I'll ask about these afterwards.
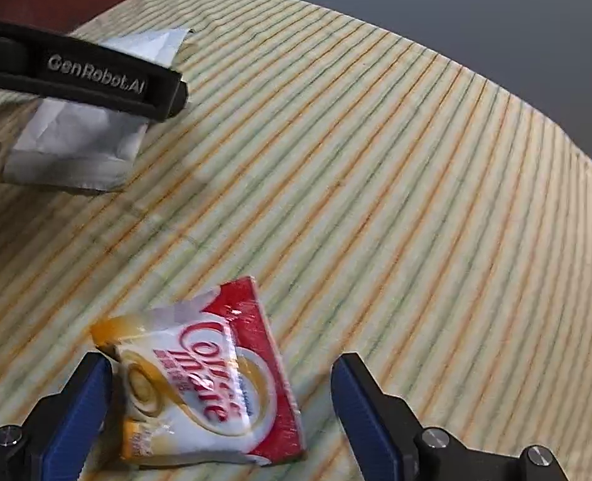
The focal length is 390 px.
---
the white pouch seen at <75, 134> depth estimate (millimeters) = 176
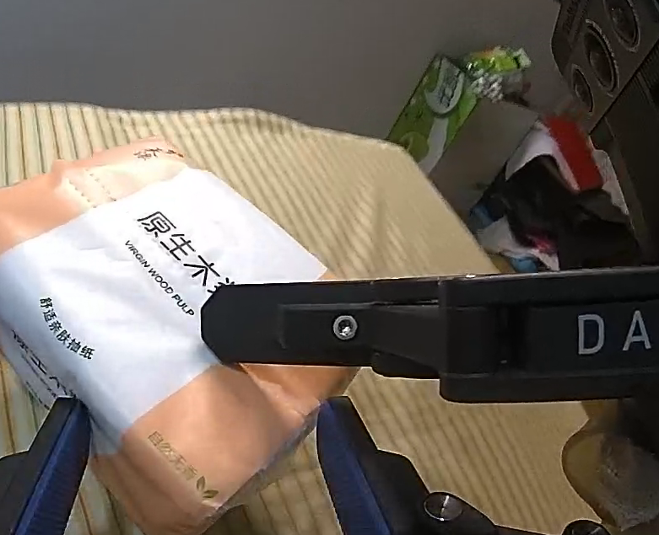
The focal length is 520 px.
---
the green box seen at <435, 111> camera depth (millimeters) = 808
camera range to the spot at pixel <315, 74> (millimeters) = 706
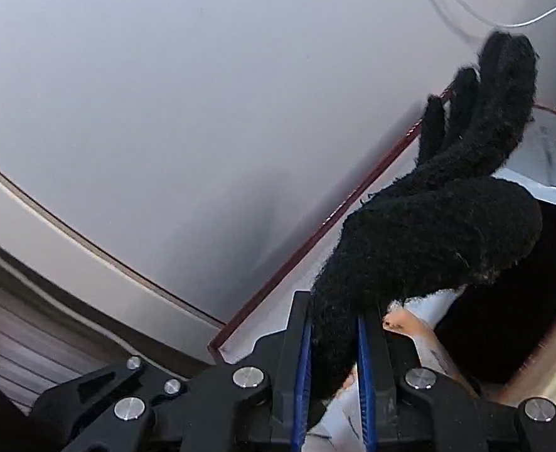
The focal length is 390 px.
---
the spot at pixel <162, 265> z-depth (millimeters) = 302
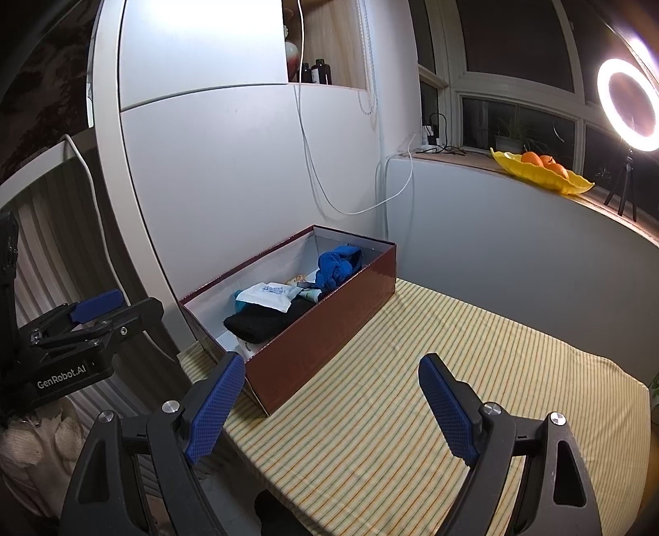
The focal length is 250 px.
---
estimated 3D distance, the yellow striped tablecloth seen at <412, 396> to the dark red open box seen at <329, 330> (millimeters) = 138
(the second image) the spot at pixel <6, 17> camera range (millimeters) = 415
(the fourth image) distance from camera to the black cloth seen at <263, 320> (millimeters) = 326
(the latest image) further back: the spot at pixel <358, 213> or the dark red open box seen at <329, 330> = spot at pixel <358, 213>
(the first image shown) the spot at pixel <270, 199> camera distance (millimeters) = 181
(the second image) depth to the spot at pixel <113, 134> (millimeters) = 282
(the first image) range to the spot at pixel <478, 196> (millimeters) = 199
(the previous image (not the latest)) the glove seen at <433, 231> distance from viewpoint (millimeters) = 93
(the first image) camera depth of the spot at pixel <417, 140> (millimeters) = 213
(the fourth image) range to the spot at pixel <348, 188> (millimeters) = 604
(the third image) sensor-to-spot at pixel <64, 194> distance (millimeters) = 241
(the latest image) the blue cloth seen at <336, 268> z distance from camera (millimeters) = 382
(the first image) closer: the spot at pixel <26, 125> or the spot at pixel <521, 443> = spot at pixel <521, 443>
